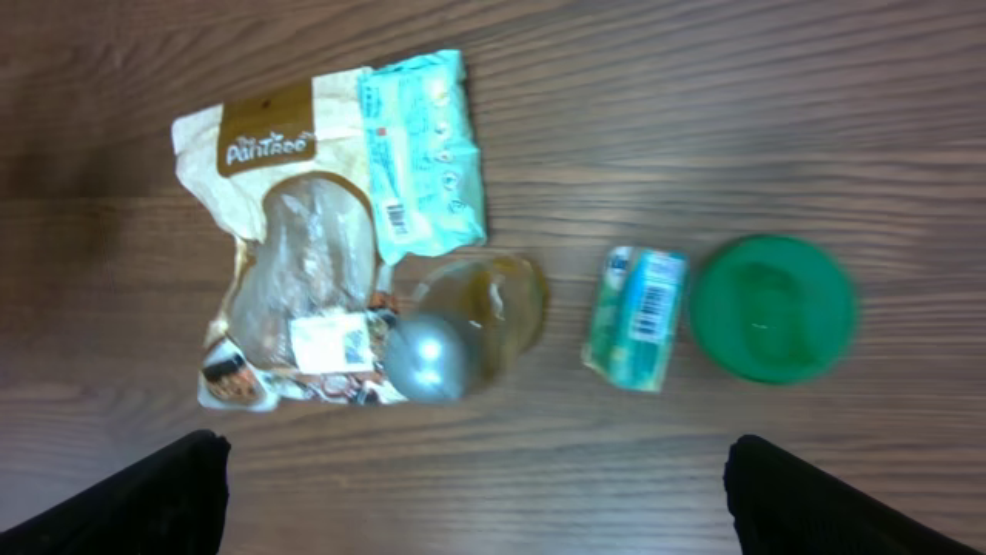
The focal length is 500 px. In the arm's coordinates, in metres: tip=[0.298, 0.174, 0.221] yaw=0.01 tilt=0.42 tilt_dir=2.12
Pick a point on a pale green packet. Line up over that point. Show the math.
Pale green packet: pixel (641, 287)
Spot straight below the gripper: (572, 307)
Offset right in the image: about 0.039 m
Offset up in the image: about 0.018 m
Image right, in the arm's axes = (cos(yaw), sin(yaw)) = (cos(0.01), sin(0.01)) = (1.000, 0.010)
Image up, in the arm's axes = (-sin(yaw), cos(yaw)) = (-0.010, 1.000)
Move = offset right * image right + offset up * image up = 0.039 * (1.000, 0.010) + 0.018 * (-0.010, 1.000) = (0.039, 0.018) m
Goal = tip + move = (0.298, 0.174) + (0.039, 0.018) = (0.337, 0.192) m
Distance to move = sqrt(0.039^2 + 0.018^2) = 0.043 m
Lined up to begin with (within 0.02 m)? 0.043 >= 0.02, so no
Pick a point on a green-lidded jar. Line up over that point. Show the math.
Green-lidded jar: pixel (772, 302)
Spot straight below the gripper: (572, 307)
Offset right in the image: about 0.092 m
Offset up in the image: about 0.015 m
Image right, in the arm's axes = (cos(yaw), sin(yaw)) = (cos(0.01), sin(0.01)) = (1.000, 0.010)
Image up, in the arm's axes = (-sin(yaw), cos(yaw)) = (-0.010, 1.000)
Move = offset right * image right + offset up * image up = 0.092 * (1.000, 0.010) + 0.015 * (-0.010, 1.000) = (0.092, 0.016) m
Goal = tip + move = (0.298, 0.174) + (0.092, 0.016) = (0.390, 0.190) m
Distance to move = sqrt(0.092^2 + 0.016^2) = 0.093 m
Lined up to begin with (within 0.02 m)? 0.093 >= 0.02, so no
